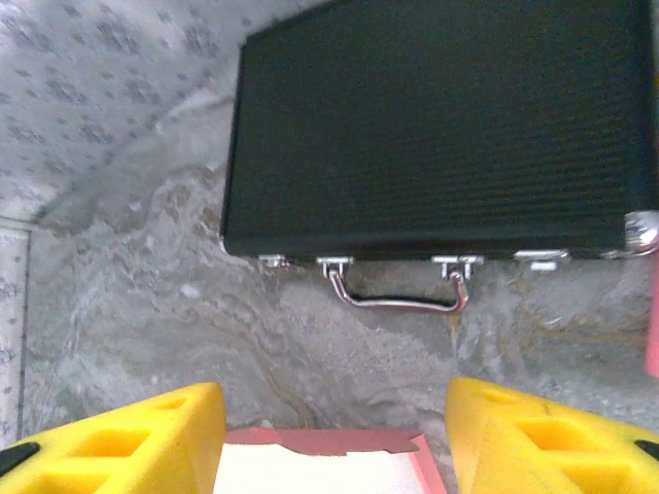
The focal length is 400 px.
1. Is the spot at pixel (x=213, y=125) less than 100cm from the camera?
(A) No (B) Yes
(B)
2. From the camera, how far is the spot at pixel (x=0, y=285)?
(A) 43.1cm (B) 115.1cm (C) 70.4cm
(C)
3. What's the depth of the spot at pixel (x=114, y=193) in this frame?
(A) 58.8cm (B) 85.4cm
(A)
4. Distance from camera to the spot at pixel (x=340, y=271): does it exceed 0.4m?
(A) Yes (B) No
(B)
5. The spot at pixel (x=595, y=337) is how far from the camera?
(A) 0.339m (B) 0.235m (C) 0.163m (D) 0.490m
(B)
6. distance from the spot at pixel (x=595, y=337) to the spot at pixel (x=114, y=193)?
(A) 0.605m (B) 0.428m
(A)
